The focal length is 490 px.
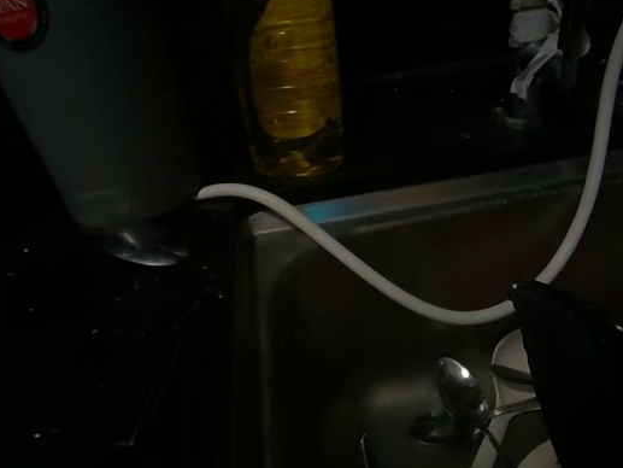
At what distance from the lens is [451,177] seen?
0.402 m

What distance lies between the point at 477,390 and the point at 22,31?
0.437 m

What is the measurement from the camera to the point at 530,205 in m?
0.398

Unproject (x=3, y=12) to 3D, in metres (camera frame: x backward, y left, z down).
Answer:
(-0.282, 0.176, -0.126)

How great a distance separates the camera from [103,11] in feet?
0.970

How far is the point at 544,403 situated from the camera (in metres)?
0.093

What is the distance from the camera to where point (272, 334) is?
308mm

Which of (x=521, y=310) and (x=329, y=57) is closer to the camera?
(x=521, y=310)

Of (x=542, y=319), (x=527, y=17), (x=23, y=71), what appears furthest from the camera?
(x=527, y=17)

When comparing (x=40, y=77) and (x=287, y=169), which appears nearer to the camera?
(x=40, y=77)

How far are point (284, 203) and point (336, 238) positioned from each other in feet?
0.162

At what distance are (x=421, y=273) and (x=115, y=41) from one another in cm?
28.1

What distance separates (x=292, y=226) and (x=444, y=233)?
124 mm

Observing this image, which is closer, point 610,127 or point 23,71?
point 23,71

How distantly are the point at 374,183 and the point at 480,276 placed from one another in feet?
0.404

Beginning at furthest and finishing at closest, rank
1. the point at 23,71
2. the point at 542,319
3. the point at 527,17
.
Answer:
the point at 527,17
the point at 23,71
the point at 542,319

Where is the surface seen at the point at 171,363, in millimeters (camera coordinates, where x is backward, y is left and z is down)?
(-79, 22, 21)

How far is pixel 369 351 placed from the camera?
42.0cm

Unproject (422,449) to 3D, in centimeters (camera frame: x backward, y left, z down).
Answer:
(-41.8, -9.5, 18.4)

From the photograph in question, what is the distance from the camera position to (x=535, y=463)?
1.253ft

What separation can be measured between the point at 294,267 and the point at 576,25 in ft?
0.870

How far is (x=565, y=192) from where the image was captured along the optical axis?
396mm

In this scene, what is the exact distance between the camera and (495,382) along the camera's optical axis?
1.454 ft
